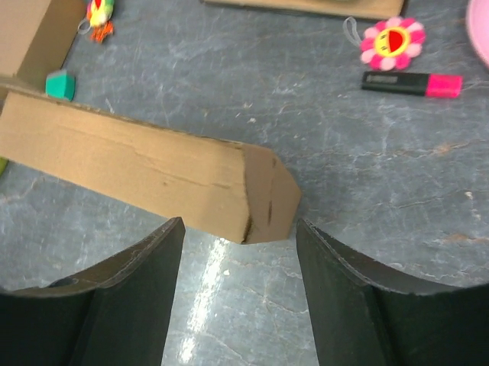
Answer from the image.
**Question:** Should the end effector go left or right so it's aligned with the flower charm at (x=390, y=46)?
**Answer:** right

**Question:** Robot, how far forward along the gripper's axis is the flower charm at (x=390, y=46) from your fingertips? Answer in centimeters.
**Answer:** 28.1 cm

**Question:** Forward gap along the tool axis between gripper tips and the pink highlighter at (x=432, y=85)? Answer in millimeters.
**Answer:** 224 mm

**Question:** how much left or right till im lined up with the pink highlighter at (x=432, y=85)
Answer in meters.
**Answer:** 0.220 m right

